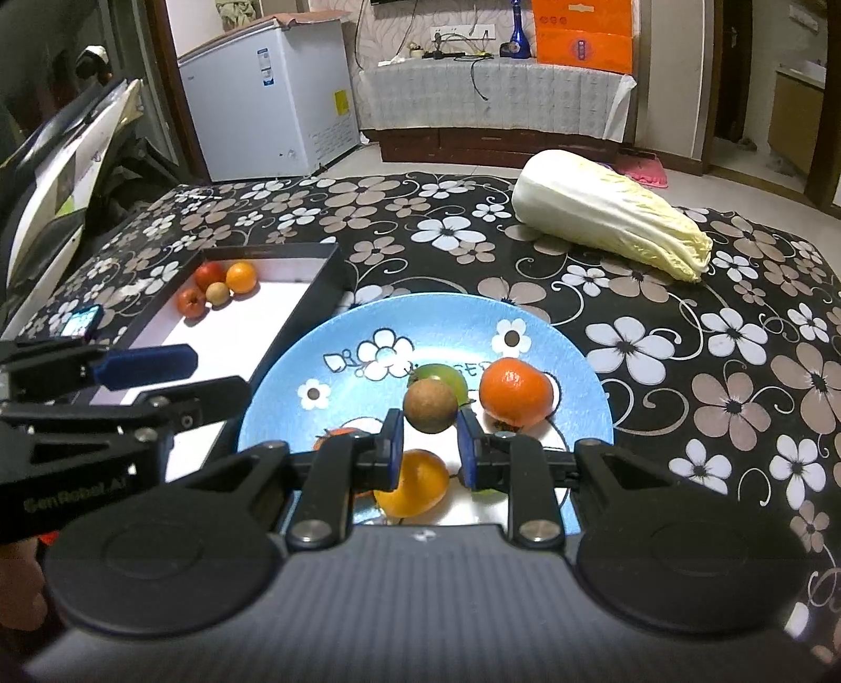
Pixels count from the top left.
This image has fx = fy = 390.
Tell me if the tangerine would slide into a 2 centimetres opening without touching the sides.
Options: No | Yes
No
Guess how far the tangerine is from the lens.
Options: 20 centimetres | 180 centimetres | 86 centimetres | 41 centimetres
20 centimetres
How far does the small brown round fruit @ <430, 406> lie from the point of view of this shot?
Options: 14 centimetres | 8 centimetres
14 centimetres
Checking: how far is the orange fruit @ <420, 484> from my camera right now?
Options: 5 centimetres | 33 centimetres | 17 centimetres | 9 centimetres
17 centimetres
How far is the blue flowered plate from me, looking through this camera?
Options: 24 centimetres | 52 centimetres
24 centimetres
